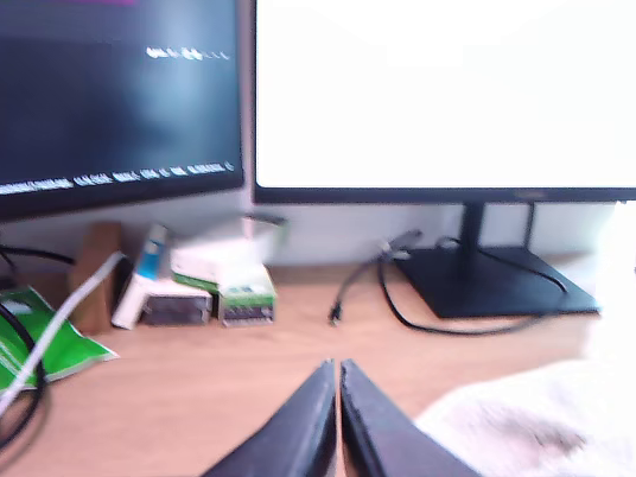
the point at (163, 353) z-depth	44.1 centimetres
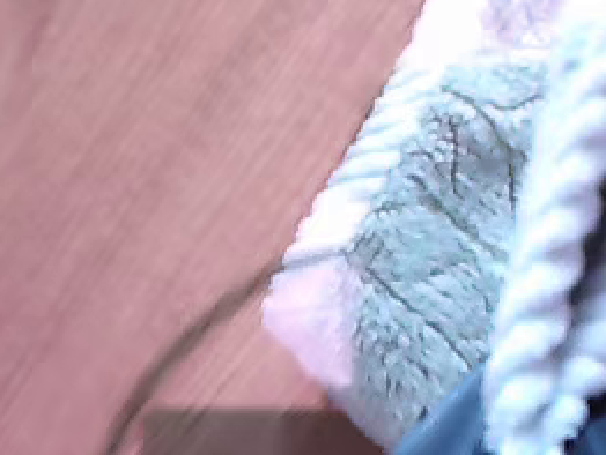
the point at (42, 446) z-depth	25.0 centimetres
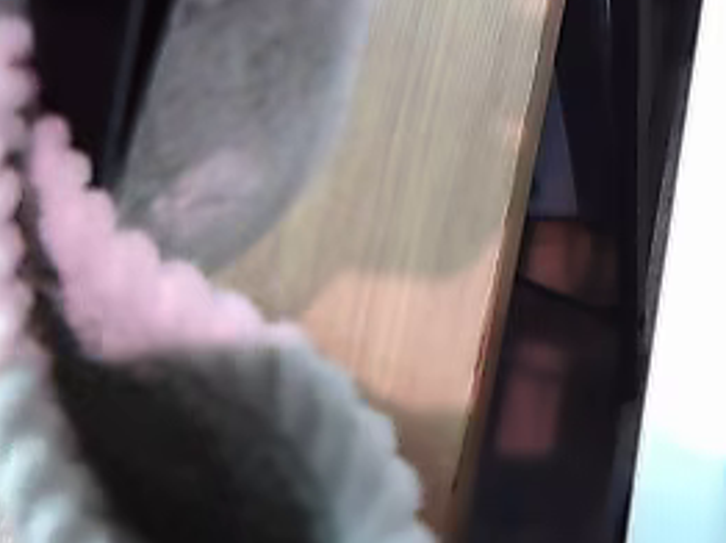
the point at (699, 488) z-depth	24.2 centimetres
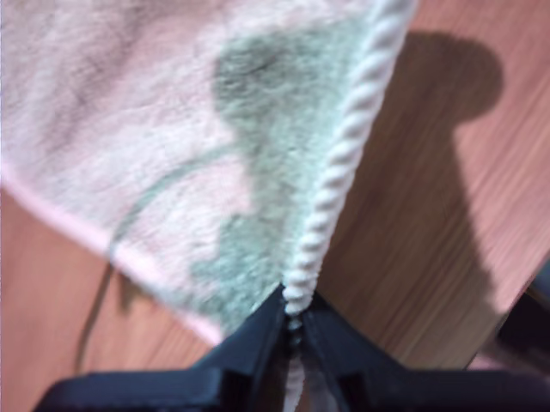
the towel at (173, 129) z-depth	14.7 centimetres
